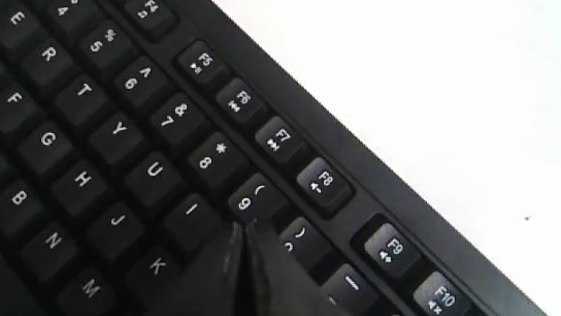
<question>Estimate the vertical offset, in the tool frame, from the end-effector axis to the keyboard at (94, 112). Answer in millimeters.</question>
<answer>24 mm up</answer>
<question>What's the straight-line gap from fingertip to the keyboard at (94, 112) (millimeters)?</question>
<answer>83 mm</answer>
